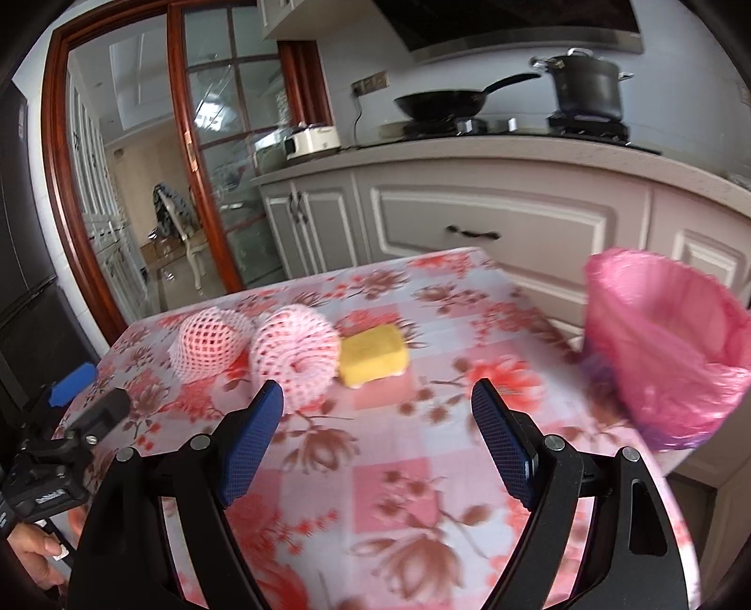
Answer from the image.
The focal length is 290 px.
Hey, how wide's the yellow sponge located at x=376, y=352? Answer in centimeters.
It measures about 6cm.
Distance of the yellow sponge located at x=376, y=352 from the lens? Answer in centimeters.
About 26cm.
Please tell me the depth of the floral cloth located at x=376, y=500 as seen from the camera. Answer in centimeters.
The floral cloth located at x=376, y=500 sits about 17cm away.
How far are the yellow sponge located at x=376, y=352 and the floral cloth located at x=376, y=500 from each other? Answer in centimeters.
They're about 13cm apart.
